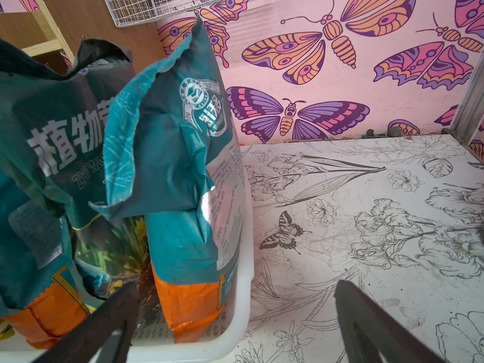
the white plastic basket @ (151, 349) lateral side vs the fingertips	left
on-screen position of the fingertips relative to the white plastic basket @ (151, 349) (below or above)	above
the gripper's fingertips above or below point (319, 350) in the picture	above
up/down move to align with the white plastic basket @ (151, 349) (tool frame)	down: 11.3 cm
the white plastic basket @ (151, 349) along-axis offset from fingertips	3.2 cm
